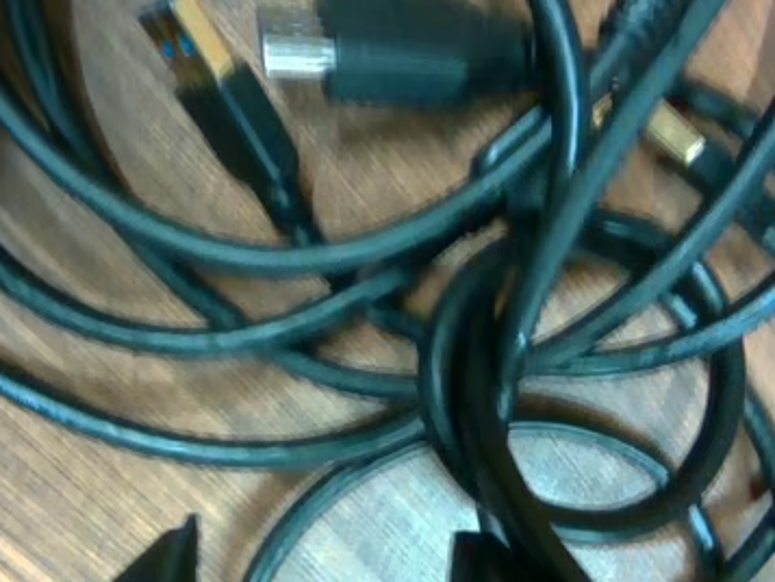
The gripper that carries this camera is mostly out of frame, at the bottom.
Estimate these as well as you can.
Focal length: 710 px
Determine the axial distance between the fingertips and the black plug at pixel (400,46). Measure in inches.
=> 1.6 inches
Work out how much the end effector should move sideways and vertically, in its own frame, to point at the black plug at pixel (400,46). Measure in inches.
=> right 0.4 inches, up 2.5 inches
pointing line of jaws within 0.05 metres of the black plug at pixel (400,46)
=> no
